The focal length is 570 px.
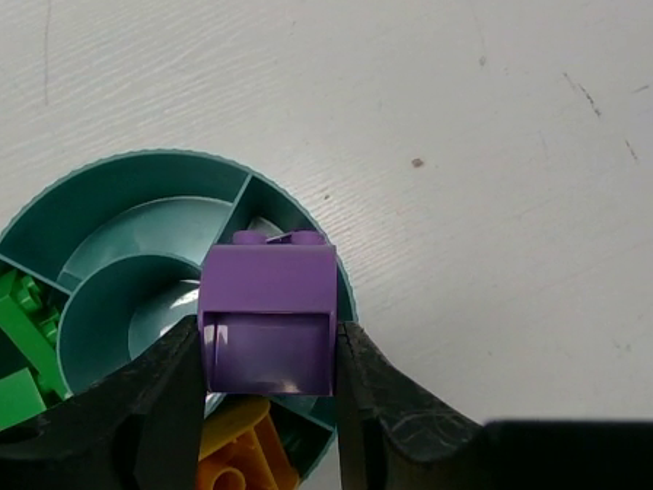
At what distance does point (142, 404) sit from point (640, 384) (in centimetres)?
31.8

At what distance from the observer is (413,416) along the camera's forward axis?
83 mm

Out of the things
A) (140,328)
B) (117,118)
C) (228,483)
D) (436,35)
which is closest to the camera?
(228,483)

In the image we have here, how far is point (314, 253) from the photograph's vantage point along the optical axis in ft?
0.473

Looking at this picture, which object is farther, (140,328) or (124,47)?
(124,47)

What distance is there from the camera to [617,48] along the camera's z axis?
0.353 m

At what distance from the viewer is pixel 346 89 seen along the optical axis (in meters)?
0.332

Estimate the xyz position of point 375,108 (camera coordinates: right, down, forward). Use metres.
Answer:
(0.027, -0.078, 0.332)

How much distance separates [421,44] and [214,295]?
25.2 centimetres

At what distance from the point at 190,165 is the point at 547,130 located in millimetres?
214

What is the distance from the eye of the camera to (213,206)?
0.289 m

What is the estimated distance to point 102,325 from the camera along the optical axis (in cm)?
22.6

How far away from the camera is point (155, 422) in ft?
0.288

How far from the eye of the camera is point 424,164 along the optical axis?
13.00 inches

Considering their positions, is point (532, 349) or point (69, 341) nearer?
point (69, 341)

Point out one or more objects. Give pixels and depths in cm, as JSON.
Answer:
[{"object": "teal bowl", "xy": [99, 204], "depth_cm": 25.2}, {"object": "purple brick", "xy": [267, 318], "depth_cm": 14.2}]

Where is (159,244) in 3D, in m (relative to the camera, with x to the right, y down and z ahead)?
(-0.084, 0.000, 0.285)

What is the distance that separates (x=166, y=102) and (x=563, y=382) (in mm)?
271
